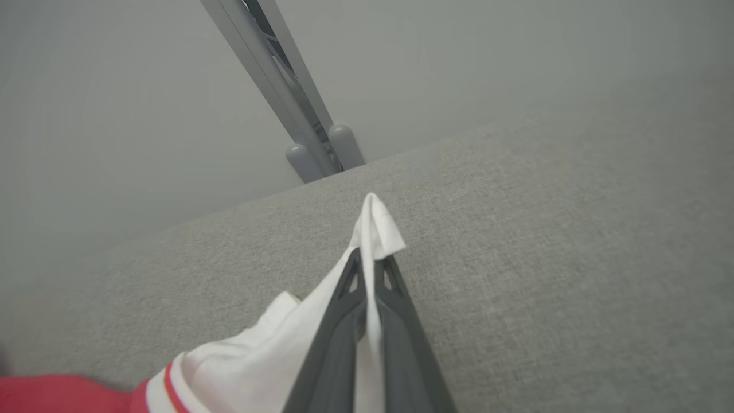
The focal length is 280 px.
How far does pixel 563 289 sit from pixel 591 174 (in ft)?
0.199

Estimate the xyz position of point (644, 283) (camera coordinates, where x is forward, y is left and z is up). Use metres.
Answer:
(0.090, -0.092, -0.018)

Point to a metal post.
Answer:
(283, 89)

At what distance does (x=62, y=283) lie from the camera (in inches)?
8.73

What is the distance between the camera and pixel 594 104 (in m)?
0.152

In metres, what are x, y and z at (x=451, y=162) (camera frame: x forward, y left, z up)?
(0.159, -0.047, 0.037)

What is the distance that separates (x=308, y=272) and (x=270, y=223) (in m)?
0.055

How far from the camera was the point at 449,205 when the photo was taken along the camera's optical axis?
13.8cm

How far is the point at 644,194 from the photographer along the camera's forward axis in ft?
0.357

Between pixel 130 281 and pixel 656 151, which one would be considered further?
pixel 130 281

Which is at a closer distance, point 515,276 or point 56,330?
point 515,276

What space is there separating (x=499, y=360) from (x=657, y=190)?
3.74 inches

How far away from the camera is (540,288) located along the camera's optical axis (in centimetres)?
10.0

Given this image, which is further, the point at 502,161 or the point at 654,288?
the point at 502,161

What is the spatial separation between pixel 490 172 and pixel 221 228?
172 millimetres

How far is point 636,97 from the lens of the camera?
0.476 feet

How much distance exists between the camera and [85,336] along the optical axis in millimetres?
166

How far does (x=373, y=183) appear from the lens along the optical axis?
171 mm
